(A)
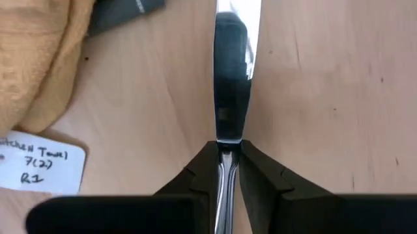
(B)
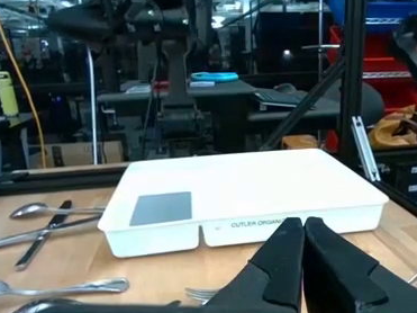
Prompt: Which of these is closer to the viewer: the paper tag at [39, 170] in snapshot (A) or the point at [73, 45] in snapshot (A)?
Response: point at [73, 45] in snapshot (A)

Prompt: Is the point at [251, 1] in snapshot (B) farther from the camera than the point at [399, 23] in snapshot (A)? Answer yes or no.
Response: Yes

